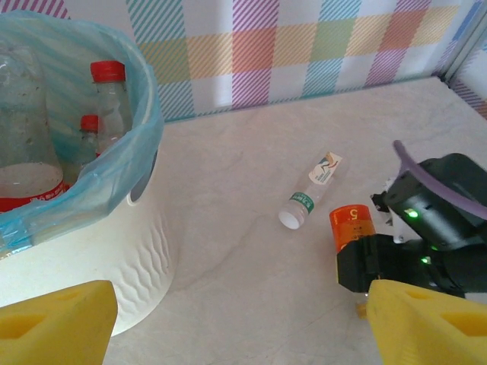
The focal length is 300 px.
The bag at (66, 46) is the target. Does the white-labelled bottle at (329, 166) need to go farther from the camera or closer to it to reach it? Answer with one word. closer
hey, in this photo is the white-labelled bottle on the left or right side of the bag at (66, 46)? right
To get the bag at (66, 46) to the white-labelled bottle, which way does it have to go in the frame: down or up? down
